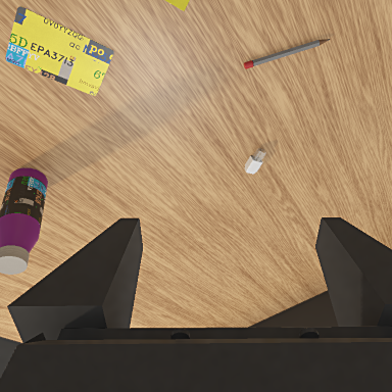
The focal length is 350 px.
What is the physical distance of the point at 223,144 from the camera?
453mm

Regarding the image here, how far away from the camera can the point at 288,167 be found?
504 millimetres

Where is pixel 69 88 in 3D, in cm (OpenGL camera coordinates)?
(-12.9, 11.1, -36.7)

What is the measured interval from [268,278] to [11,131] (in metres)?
0.533

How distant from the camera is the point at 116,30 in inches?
13.22

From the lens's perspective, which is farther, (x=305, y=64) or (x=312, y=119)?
(x=312, y=119)

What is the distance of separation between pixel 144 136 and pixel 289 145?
19.6 cm

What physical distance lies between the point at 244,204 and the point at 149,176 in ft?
0.524

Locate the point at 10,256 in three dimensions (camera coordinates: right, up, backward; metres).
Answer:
(-0.176, -0.058, -0.343)

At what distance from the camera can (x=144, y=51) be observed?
1.162 ft

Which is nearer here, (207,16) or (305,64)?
(207,16)

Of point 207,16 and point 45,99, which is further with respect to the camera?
point 45,99

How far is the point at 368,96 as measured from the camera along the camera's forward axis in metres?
0.441

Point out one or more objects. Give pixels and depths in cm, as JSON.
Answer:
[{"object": "plug", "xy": [255, 161], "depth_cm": 46.8}, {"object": "pencil", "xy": [284, 53], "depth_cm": 37.4}, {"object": "card", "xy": [57, 52], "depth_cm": 34.0}, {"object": "bottle", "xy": [19, 219], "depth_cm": 36.9}]

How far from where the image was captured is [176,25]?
0.342m

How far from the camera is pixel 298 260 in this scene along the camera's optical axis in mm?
689

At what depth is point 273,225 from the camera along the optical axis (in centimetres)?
59.2

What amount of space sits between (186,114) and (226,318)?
553 mm
